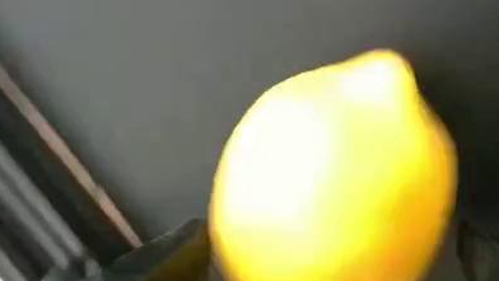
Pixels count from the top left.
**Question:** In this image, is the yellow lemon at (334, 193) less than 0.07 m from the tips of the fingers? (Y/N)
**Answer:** Y

